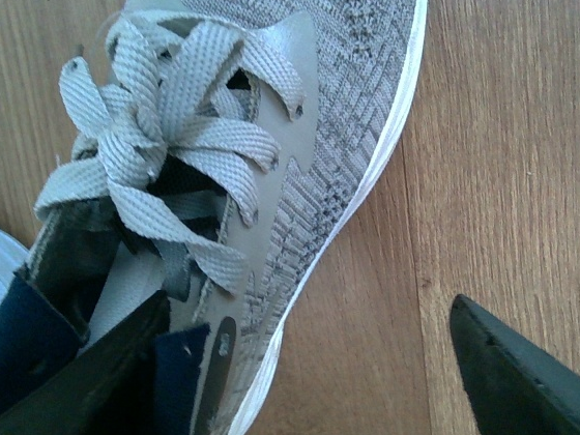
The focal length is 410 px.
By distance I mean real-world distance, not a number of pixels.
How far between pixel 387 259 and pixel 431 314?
0.029m

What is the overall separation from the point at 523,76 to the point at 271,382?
0.163 metres

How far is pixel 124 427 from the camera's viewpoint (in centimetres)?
7.4

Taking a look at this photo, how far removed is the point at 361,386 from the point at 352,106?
0.125 m

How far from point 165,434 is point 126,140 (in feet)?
0.174

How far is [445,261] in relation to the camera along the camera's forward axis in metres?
0.166

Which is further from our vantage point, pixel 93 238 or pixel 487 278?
pixel 487 278

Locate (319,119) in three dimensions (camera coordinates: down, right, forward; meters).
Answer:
(-0.025, 0.008, 0.106)

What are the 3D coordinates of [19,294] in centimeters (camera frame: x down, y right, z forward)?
(1.5, -5.2, 7.6)

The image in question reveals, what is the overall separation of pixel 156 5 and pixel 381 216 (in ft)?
0.365

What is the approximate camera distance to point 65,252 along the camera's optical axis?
0.086 meters

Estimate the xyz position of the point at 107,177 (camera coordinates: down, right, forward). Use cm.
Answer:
(-0.7, -3.4, 7.6)

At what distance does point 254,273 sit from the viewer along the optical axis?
0.096 metres

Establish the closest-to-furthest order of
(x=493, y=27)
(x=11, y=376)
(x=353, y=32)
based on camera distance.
(x=11, y=376) < (x=353, y=32) < (x=493, y=27)

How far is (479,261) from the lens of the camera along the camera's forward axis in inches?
6.45

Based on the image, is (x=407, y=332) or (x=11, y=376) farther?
(x=407, y=332)

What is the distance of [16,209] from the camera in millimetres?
198

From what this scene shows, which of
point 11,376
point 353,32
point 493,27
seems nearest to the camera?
point 11,376

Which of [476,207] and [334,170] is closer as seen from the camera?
[334,170]

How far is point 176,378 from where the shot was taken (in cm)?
7.2

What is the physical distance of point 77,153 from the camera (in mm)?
86

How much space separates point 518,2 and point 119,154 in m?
0.150

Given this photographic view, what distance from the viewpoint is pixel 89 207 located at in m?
0.089
